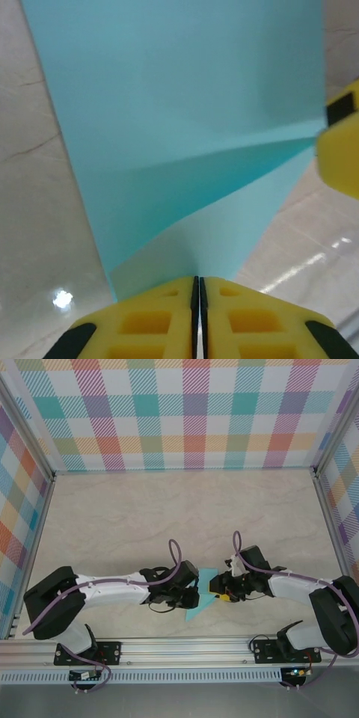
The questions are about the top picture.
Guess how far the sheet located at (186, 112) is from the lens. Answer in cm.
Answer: 11.1
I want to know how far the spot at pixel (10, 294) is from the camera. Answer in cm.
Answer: 9.9
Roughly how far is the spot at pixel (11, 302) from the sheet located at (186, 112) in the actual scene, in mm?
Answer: 89
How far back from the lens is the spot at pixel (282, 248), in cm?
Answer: 14.3
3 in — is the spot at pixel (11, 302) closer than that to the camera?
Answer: nope
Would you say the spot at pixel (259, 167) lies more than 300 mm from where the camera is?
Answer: nope
